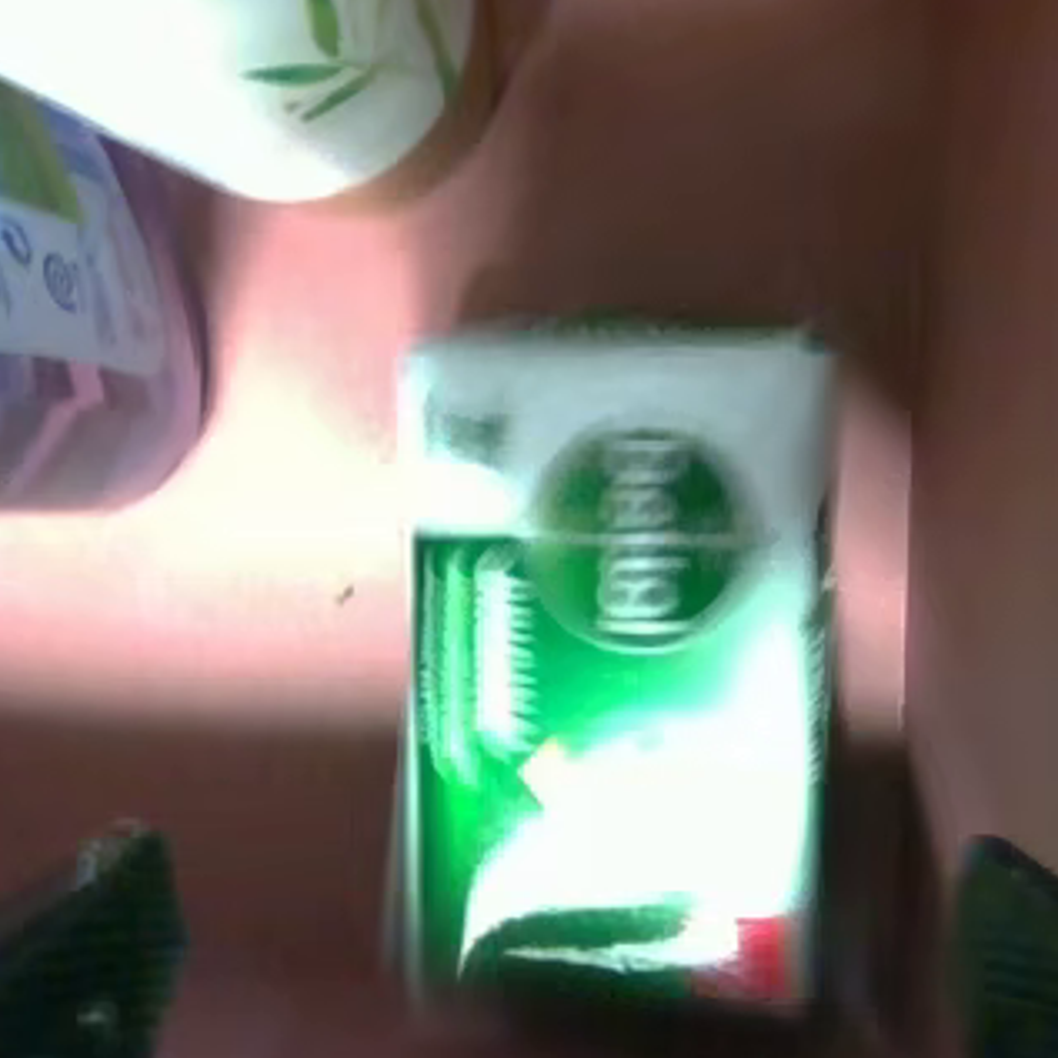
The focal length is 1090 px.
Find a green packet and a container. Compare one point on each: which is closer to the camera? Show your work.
Green packet: pixel (612, 442), depth ≈ 13.5 cm
Container: pixel (872, 131), depth ≈ 15.9 cm
Depths: 13.5 < 15.9
Answer: green packet
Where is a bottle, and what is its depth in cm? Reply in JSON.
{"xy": [265, 51], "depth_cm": 9.4}
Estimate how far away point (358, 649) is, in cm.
17.8
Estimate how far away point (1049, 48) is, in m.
0.109
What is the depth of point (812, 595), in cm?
13.6
